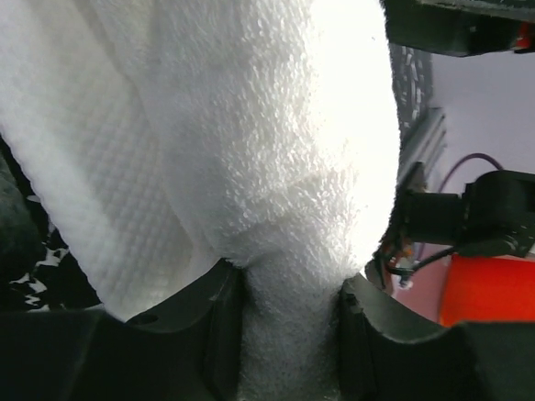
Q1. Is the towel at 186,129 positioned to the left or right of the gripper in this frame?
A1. left

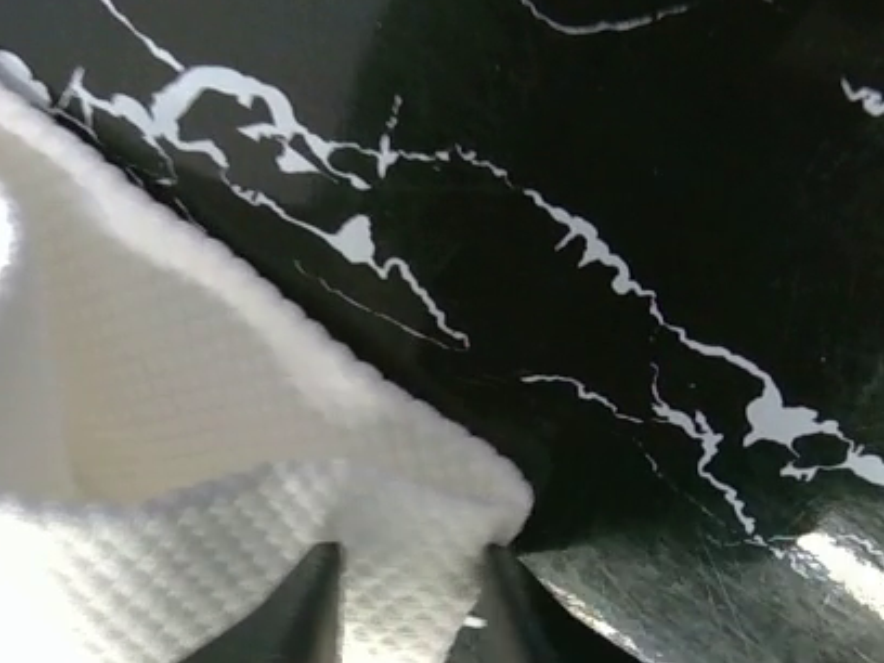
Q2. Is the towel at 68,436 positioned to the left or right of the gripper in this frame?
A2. left

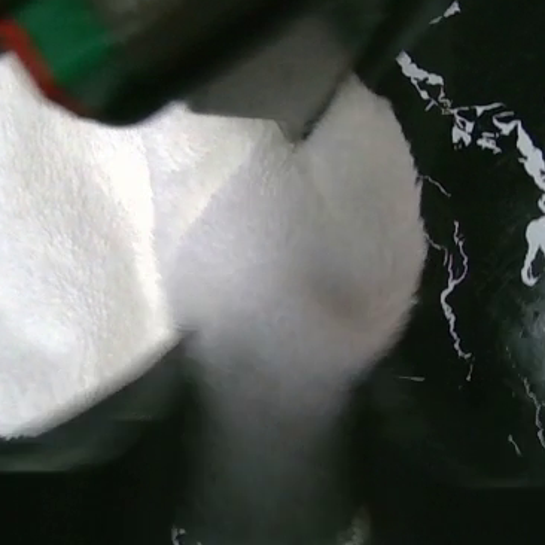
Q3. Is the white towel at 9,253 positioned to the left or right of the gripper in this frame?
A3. left

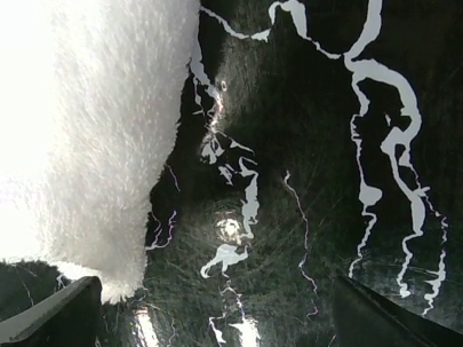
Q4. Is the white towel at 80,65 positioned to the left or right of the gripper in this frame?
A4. left

